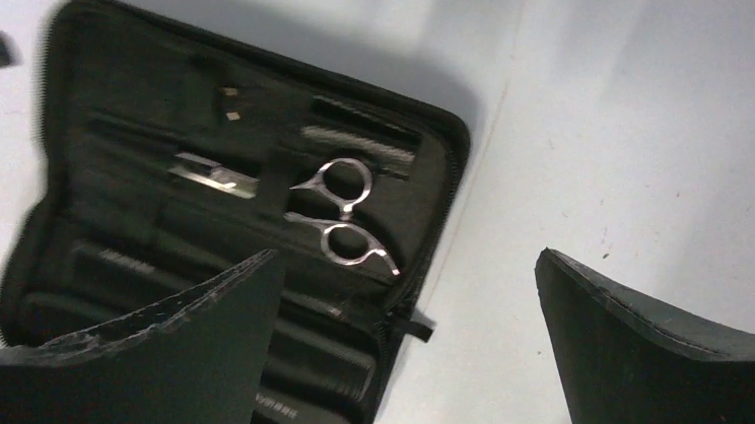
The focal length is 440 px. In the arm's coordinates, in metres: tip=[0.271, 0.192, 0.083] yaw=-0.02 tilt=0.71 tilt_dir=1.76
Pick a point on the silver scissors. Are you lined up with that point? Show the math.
Silver scissors: pixel (316, 185)
Where the gripper would land if lowered straight down: (432, 220)
Error right in the picture ≈ -0.058 m
Error up in the picture ≈ 0.016 m
Picture right, in the arm's axes = (cos(yaw), sin(yaw)) = (cos(-0.02), sin(-0.02)) = (1.000, -0.020)
Picture up, in the arm's axes = (-sin(yaw), cos(yaw)) = (0.020, 1.000)
Move = error right × picture right + error up × picture up = -0.058 × (1.000, -0.020) + 0.016 × (0.020, 1.000) = (-0.058, 0.017) m
New position = tip + move = (0.271, 0.192) + (-0.058, 0.017) = (0.213, 0.209) m
Length of the move = √((-0.058)² + 0.017²) = 0.060 m
Lined up (within 0.02 m)? 0.060 ≥ 0.02, so no
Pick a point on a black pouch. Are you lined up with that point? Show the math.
Black pouch: pixel (196, 124)
Where the gripper would land if lowered straight down: (432, 220)
Error right in the picture ≈ -0.121 m
Error up in the picture ≈ 0.046 m
Picture right, in the arm's axes = (cos(yaw), sin(yaw)) = (cos(-0.02), sin(-0.02)) = (1.000, -0.020)
Picture up, in the arm's axes = (-sin(yaw), cos(yaw)) = (0.020, 1.000)
Move = error right × picture right + error up × picture up = -0.121 × (1.000, -0.020) + 0.046 × (0.020, 1.000) = (-0.120, 0.048) m
New position = tip + move = (0.271, 0.192) + (-0.120, 0.048) = (0.151, 0.240) m
Length of the move = √((-0.120)² + 0.048²) = 0.129 m
Lined up (within 0.02 m)? 0.129 ≥ 0.02, so no
